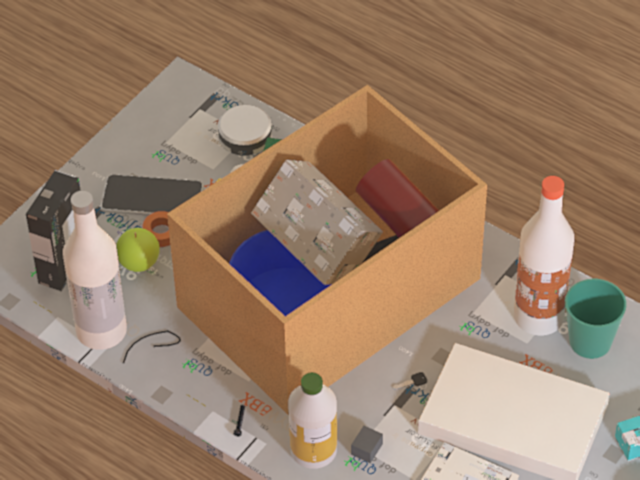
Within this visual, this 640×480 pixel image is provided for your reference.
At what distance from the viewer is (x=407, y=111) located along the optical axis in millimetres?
4629

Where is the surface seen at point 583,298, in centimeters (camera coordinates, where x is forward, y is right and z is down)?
(322.9, 38.7, 8.6)

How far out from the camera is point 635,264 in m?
4.364

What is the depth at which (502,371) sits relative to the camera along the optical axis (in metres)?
3.181

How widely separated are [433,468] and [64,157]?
1684 mm

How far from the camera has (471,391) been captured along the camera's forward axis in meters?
3.159

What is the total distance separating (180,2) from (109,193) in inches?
58.06

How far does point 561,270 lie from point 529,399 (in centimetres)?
19.0

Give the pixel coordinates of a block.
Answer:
(367,444)

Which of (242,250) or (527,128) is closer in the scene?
(242,250)

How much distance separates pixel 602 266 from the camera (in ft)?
14.310

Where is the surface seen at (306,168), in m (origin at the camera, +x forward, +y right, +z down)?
(3.215, -0.020, -0.104)

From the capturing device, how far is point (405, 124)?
3241 millimetres

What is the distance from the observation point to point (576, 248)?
4391 millimetres

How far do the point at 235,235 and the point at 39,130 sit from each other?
142.7cm

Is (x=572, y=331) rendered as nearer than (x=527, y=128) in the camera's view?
Yes

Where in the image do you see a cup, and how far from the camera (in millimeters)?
(593,316), 3257 millimeters

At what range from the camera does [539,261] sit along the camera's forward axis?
313.1 cm
